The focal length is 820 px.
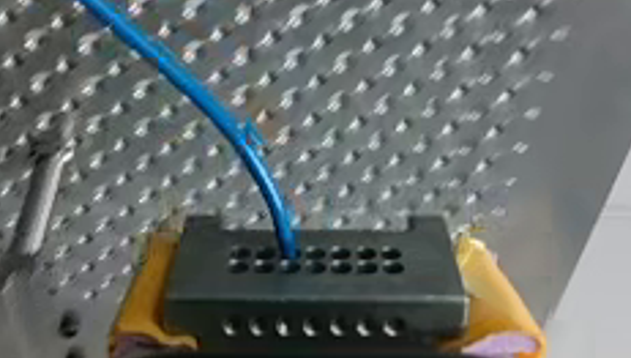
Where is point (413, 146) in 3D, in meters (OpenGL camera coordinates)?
(0.043, 0.014, -0.361)

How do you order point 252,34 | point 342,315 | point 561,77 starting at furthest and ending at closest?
1. point 561,77
2. point 252,34
3. point 342,315

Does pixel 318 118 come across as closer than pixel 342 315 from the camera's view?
No

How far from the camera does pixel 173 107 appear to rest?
1.124 feet

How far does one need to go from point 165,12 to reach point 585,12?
162mm

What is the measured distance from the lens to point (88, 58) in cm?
32.2

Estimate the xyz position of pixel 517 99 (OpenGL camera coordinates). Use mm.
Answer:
(85, 33, -345)

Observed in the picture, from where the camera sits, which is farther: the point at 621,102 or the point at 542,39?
the point at 621,102

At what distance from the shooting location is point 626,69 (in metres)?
0.338

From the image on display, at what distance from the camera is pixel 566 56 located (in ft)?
1.087

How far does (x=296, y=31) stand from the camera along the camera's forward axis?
0.318 meters

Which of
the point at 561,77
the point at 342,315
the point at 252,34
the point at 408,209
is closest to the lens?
the point at 342,315

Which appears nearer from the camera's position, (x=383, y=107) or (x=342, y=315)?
(x=342, y=315)

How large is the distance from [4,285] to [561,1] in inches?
8.74

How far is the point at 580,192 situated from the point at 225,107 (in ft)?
0.555

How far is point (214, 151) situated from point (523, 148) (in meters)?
0.136

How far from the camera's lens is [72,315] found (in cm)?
42.7

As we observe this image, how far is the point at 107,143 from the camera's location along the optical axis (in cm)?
35.1

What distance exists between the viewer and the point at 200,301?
0.356ft

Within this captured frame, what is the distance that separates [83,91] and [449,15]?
150 mm

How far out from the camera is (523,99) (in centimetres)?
34.5

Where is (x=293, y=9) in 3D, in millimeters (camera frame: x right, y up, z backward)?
(-8, 65, -313)
